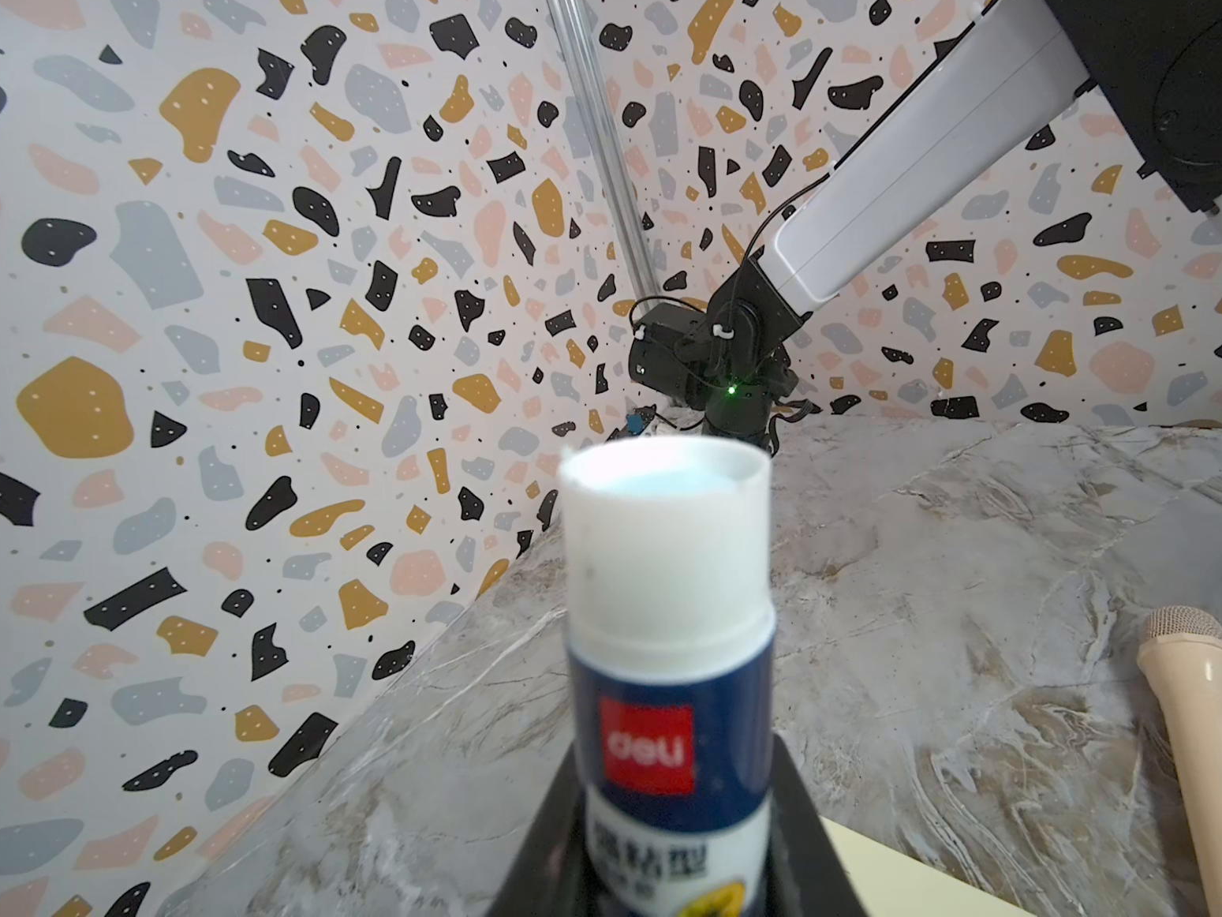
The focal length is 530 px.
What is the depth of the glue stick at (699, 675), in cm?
5.8
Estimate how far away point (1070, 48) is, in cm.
23.7
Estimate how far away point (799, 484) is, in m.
0.630
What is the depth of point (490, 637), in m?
0.566
